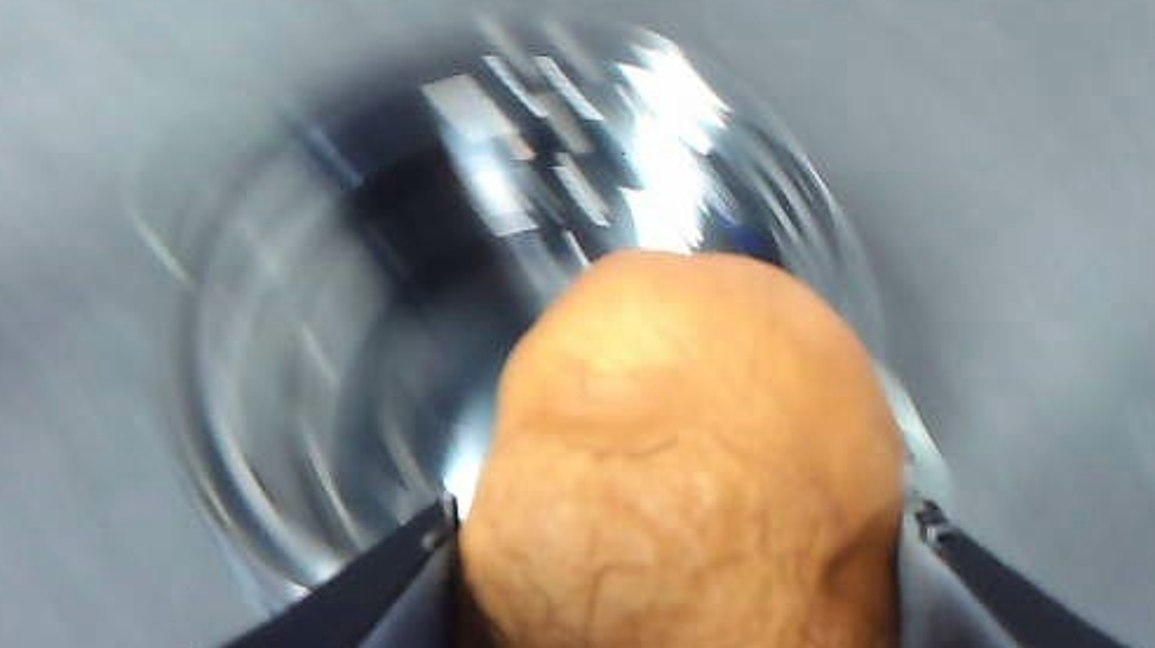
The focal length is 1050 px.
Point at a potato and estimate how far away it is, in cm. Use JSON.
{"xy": [677, 613], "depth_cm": 9.9}
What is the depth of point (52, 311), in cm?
49.9
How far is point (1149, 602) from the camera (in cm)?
45.7
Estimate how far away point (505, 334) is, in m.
0.456
